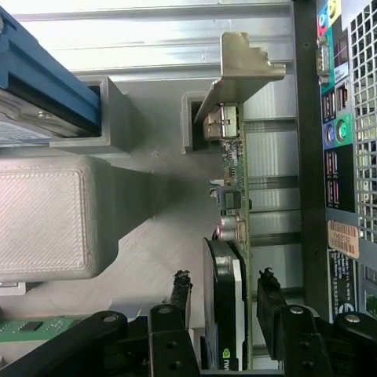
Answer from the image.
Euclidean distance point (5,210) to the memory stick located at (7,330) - 6.7 inches.
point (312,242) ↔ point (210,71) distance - 5.3 inches.
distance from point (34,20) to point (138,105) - 3.6 inches.
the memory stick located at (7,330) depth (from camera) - 7.8 inches.
